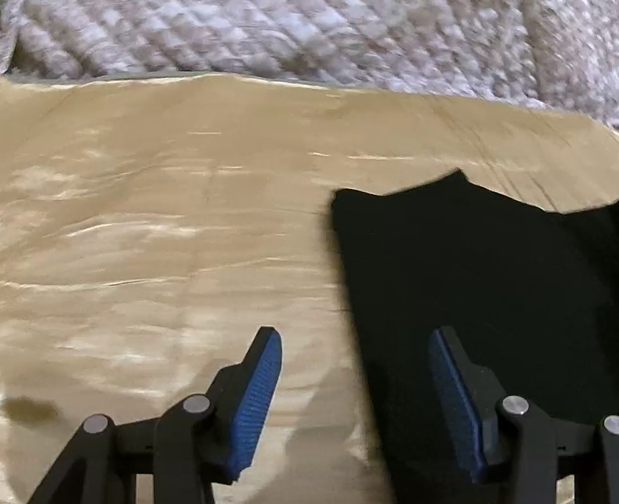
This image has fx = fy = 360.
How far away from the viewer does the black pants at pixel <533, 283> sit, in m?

The camera is 0.196 m from the black pants at pixel <533, 283>.

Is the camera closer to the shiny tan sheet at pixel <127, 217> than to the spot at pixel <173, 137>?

yes

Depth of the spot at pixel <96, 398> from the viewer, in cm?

Roughly 13.9 cm from the viewpoint.

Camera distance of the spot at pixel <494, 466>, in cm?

The spot at pixel <494, 466> sits about 5.8 cm away.

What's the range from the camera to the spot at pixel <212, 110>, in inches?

I'd estimate 13.4 in.

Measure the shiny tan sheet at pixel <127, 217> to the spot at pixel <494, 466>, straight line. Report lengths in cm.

Estimated: 24.1 cm.

